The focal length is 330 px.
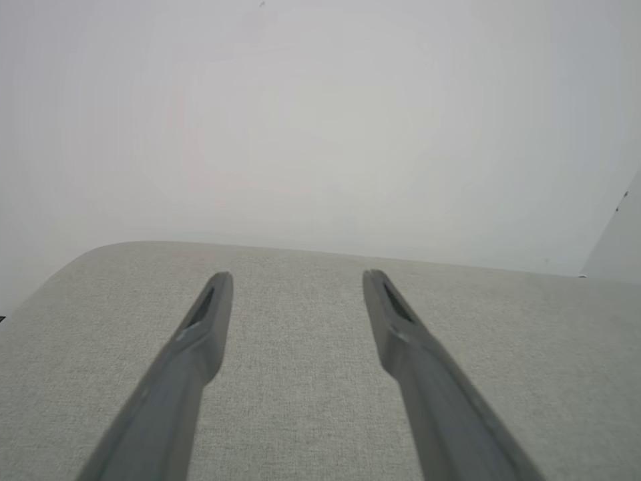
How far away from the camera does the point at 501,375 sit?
0.981ft

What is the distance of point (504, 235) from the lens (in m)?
0.68

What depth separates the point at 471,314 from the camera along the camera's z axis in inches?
14.61

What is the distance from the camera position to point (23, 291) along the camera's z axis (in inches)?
23.47

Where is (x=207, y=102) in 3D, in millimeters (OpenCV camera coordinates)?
(-179, -217, 492)

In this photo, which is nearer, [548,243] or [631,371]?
[631,371]

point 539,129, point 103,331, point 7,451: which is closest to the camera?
point 7,451

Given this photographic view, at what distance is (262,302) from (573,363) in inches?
12.18

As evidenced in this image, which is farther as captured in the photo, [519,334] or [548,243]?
[548,243]

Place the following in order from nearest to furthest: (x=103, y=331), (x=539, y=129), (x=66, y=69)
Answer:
(x=103, y=331) → (x=66, y=69) → (x=539, y=129)

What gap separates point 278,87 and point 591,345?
51.2 cm

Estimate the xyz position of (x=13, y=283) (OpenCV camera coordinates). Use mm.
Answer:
(-605, 86, 584)

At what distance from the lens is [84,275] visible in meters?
0.37

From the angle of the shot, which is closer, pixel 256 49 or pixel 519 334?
pixel 519 334

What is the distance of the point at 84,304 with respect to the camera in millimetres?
322

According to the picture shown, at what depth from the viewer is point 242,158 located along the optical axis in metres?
0.54

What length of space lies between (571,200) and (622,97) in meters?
0.20

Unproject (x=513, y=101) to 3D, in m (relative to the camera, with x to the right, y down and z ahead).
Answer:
(0.319, -0.231, 0.551)

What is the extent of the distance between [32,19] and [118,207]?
0.30 m

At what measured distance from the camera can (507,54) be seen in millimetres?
507

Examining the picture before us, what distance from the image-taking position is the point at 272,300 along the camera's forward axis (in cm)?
35.6

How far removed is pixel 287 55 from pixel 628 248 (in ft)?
2.67

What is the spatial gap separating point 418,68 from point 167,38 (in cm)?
37.7
